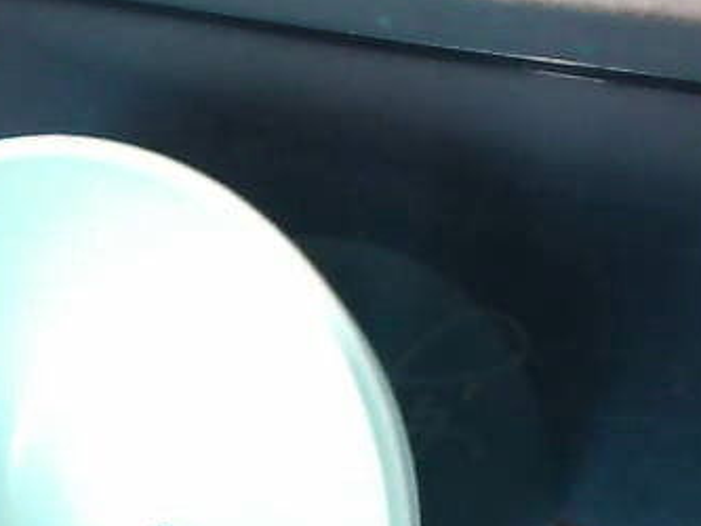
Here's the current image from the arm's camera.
Q1. Determine whether the spot at pixel (539, 325) is positioned at a distance of less than 33 cm from the camera.
A1. yes

Q2. Looking at this photo, what's the depth of the spot at pixel (504, 17)?
A2. Estimated at 17.8 cm.

Q3. Estimate, in the real 3D scene, the distance from the spot at pixel (116, 371) to the spot at pixel (333, 491).
A3. It comes to 5.2 cm.

Q4. Report the point-to-point distance between the spot at pixel (430, 369) and the spot at pixel (539, 325).
A4. roughly 2.2 cm

Q5. How far off is the spot at pixel (430, 369) from whoever took this picture?
A5. Close to 17.6 cm.

Q6. How far does the camera sit from the spot at pixel (116, 371)?
A6. It's about 19.1 cm away.

Q7. From the camera, how far is the spot at pixel (333, 491)?
A7. Somewhere near 17.1 cm.

Q8. What is the Euclidean distance between the spot at pixel (655, 70) and the spot at pixel (518, 110)?
A8. approx 2.5 cm

